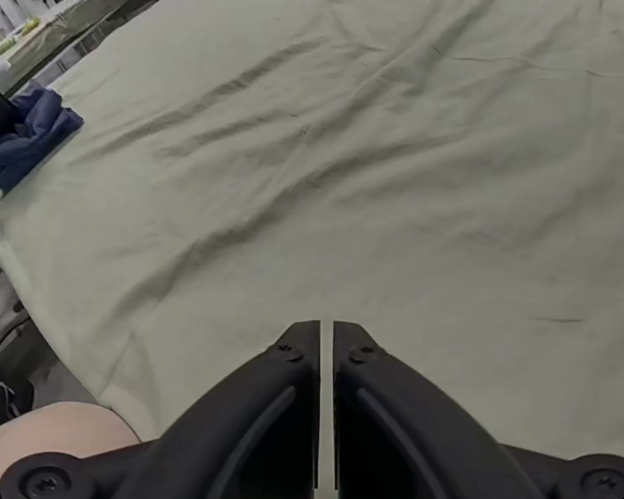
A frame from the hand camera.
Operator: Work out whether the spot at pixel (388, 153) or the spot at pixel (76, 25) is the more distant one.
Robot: spot at pixel (76, 25)
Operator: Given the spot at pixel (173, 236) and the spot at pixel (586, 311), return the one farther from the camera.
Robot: spot at pixel (173, 236)
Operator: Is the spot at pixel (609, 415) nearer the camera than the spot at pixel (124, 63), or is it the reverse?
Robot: spot at pixel (609, 415)
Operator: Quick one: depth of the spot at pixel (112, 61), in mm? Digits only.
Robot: 670
